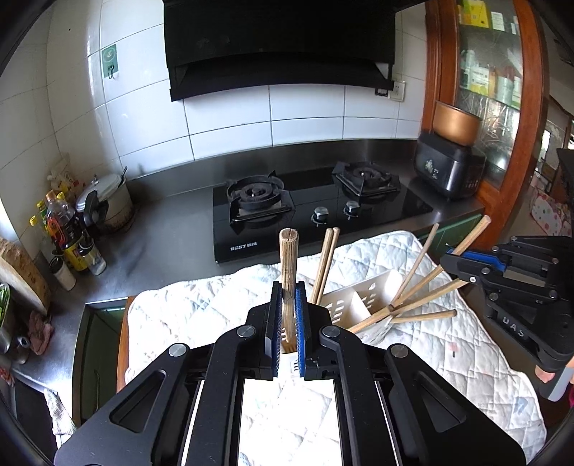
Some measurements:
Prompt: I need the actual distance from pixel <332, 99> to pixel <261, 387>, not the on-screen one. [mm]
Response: Measured in 3D, the distance from pixel <332, 99> to pixel <261, 387> is 1010 mm.

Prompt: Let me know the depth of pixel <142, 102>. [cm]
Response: The range from the camera to pixel <142, 102> is 60 cm.

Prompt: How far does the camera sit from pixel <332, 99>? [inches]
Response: Pixel <332, 99> sits 32 in from the camera.

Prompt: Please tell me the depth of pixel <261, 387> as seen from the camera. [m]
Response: In this image, the depth of pixel <261, 387> is roughly 0.30 m.

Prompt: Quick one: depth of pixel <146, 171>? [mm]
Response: The camera is separated from pixel <146, 171> by 775 mm.

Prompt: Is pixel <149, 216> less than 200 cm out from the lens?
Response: Yes

